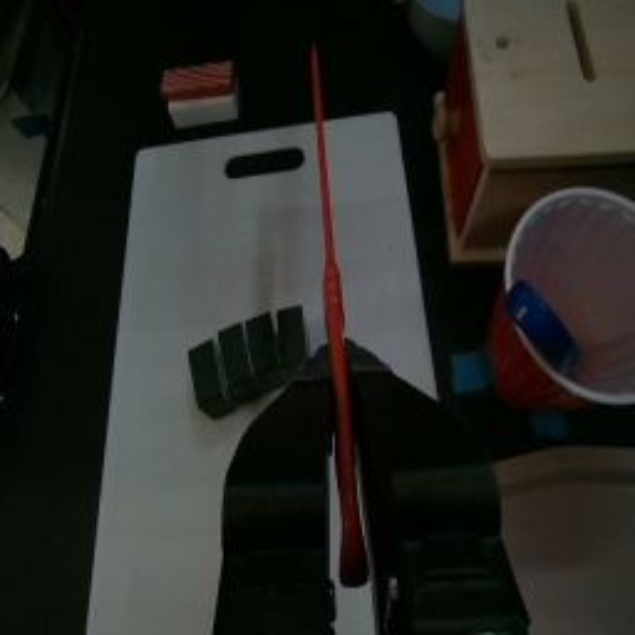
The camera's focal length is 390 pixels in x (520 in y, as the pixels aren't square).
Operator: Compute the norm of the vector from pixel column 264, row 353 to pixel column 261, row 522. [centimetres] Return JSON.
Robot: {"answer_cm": 21.6}
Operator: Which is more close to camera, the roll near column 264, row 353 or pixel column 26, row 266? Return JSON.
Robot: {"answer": "roll near column 264, row 353"}
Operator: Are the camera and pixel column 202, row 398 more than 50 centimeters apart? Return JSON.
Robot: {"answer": false}
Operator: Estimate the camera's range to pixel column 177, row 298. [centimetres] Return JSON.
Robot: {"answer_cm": 34.1}
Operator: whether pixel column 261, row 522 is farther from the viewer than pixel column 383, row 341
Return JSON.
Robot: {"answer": false}
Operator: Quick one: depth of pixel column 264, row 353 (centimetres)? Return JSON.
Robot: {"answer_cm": 28.4}
